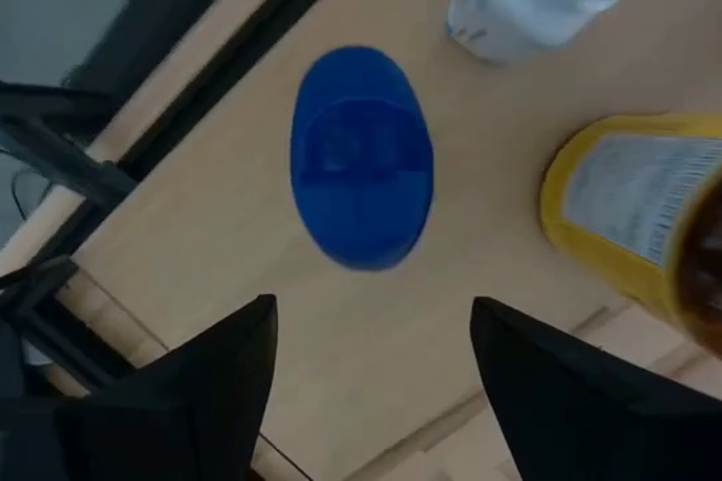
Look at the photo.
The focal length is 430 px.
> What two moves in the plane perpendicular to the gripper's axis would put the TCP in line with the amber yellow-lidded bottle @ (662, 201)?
right 0.078 m, up 0.026 m
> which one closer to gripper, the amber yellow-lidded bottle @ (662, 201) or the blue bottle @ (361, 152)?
blue bottle
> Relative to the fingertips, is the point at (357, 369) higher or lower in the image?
lower
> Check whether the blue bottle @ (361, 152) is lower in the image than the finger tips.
no
